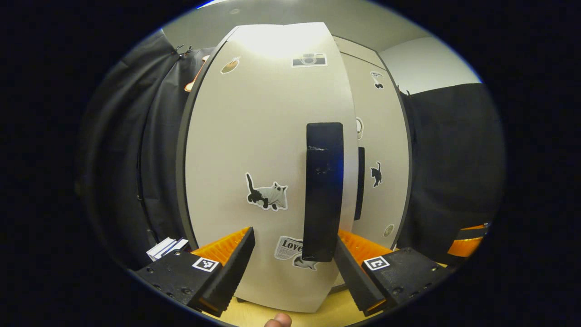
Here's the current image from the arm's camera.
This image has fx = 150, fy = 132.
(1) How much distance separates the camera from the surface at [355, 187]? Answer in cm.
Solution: 12.9 centimetres.
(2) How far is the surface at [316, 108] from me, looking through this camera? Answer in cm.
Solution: 13.9 centimetres.
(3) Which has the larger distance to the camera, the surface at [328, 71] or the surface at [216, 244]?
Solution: The surface at [328, 71].
